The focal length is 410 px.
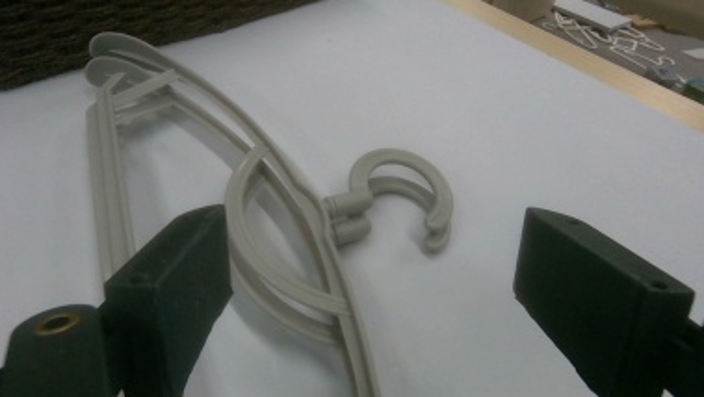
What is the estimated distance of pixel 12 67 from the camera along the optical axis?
0.292 metres

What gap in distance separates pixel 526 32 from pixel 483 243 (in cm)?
34.9

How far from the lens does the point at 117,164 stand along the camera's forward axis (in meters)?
0.233

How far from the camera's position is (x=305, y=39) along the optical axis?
15.41 inches

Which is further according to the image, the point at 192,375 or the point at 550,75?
the point at 550,75

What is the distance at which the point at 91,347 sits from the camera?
0.055 metres

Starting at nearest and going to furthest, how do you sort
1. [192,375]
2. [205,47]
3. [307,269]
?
[192,375]
[307,269]
[205,47]

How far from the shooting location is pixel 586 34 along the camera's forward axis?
82.37 inches

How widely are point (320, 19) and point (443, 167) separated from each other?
23.4 cm

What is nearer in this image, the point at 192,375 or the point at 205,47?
the point at 192,375

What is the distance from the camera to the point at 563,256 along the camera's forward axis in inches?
3.40

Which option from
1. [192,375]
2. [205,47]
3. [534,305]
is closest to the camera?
[534,305]

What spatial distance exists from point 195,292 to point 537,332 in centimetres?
19.6

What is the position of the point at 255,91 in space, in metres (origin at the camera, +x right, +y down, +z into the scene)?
(-0.079, -0.088, 0.328)

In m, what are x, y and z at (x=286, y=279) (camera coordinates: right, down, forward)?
(-0.031, 0.039, 0.193)

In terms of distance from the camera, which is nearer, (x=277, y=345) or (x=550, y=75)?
(x=277, y=345)

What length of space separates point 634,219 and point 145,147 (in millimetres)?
337

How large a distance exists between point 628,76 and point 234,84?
41.3cm

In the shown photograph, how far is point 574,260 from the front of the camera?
0.083 meters

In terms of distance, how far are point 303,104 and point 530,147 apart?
181 millimetres

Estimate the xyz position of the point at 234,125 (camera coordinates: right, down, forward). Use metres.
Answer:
(-0.088, -0.055, 0.301)

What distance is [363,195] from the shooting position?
0.233 metres

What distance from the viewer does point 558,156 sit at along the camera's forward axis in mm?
314
